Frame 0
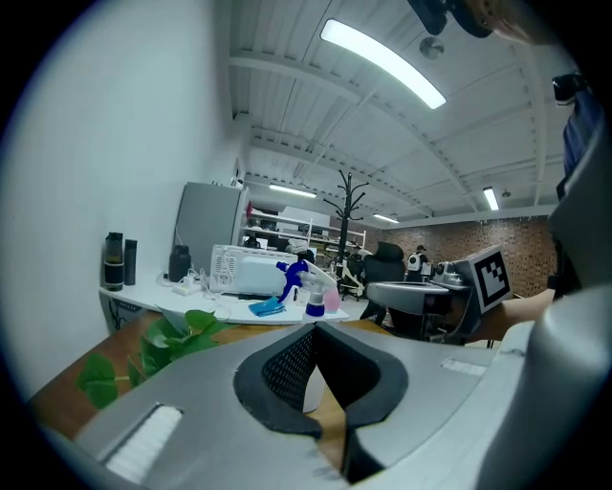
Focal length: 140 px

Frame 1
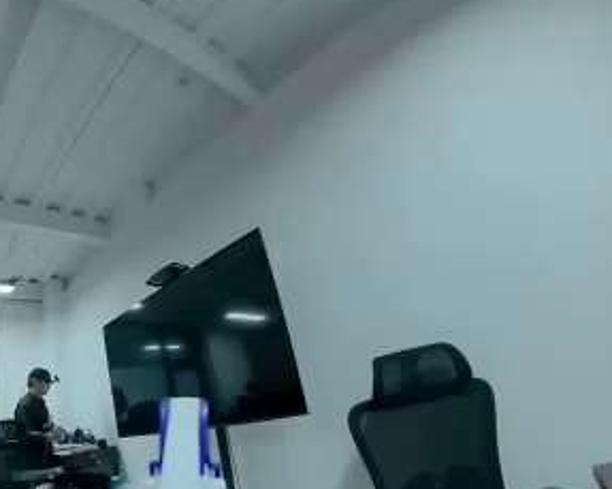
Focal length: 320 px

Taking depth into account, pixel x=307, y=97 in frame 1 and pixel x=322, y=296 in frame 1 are 1.05 metres apart.
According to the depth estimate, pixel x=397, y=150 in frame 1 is 1.47 metres from the camera.
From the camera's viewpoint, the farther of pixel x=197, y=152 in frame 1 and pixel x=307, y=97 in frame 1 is pixel x=197, y=152 in frame 1.
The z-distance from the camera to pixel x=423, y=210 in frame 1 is 1.36 metres.
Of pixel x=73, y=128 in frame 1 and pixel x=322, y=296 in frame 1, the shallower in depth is pixel x=322, y=296 in frame 1.
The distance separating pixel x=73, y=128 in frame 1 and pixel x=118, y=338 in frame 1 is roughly 1.42 metres.
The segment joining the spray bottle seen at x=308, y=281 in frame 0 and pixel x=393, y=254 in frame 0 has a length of 1.29 metres.
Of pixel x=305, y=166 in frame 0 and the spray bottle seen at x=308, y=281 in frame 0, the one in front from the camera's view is the spray bottle seen at x=308, y=281 in frame 0.
